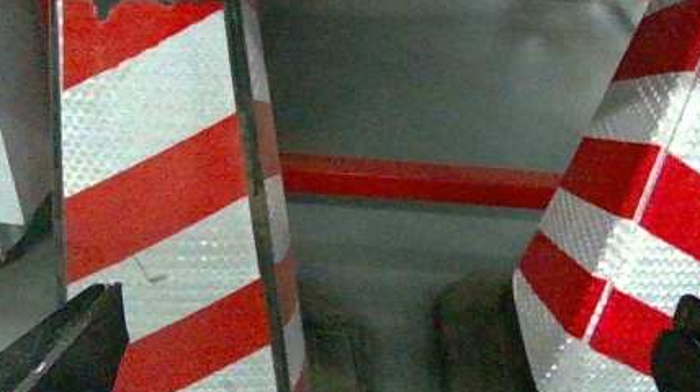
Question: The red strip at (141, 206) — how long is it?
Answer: 135 millimetres

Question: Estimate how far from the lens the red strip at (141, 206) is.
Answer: 433 millimetres

